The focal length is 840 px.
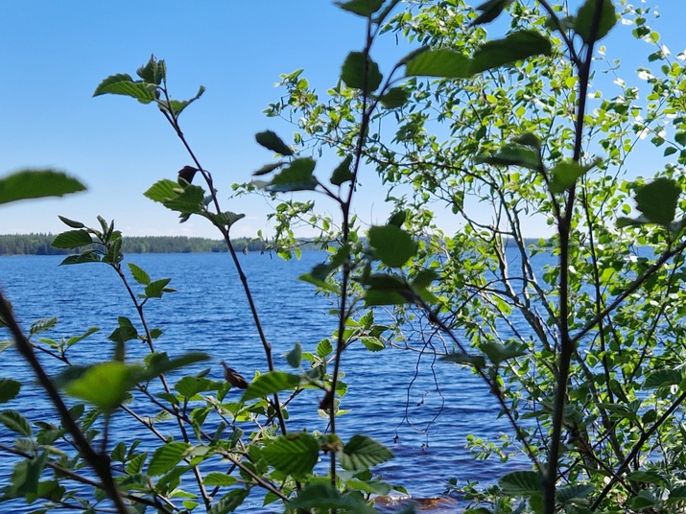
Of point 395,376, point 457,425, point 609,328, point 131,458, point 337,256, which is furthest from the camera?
point 395,376

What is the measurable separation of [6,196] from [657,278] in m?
2.61

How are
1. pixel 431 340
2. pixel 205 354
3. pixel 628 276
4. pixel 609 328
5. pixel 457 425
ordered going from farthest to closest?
1. pixel 457 425
2. pixel 431 340
3. pixel 628 276
4. pixel 609 328
5. pixel 205 354

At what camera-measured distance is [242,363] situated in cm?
2264

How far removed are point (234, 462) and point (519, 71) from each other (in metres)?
2.54

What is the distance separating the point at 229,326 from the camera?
122ft

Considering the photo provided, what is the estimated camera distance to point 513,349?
3.25ft

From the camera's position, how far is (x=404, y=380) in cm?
2146

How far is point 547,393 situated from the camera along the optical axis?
338 centimetres

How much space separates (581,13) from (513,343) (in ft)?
1.37

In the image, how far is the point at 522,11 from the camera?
2.14 meters

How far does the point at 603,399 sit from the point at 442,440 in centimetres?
1080

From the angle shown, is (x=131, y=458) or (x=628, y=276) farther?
(x=628, y=276)

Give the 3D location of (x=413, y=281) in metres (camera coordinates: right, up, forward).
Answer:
(0.10, -0.03, 1.15)

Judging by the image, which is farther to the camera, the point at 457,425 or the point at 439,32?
the point at 457,425

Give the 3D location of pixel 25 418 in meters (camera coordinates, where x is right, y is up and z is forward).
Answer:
(-0.52, -0.27, 1.44)

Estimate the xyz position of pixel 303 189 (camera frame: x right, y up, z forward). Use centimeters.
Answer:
(-6, 10, 127)

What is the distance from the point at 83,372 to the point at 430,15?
319 cm

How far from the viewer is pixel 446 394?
640 inches

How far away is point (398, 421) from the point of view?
51.2ft

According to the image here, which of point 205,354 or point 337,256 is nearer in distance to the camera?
point 205,354

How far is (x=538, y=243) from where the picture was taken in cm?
386

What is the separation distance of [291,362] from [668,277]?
2066 mm
